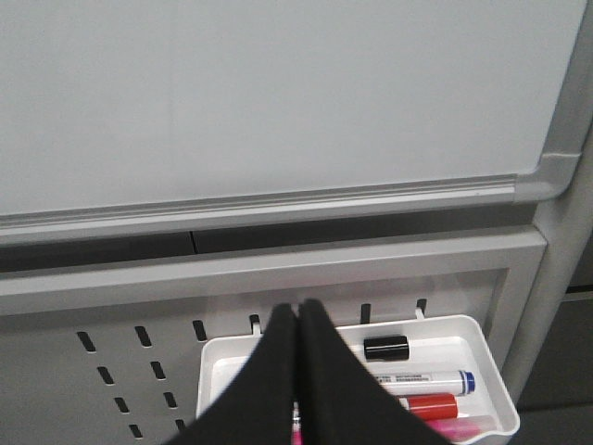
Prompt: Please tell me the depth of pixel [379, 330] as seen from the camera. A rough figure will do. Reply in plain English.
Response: It's 35 cm away.

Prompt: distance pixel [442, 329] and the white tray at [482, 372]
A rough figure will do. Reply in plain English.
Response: Roughly 4 cm.

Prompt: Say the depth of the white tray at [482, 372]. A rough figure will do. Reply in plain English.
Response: That's 35 cm.

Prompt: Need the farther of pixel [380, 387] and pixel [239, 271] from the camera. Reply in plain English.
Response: I'd go with pixel [239, 271].

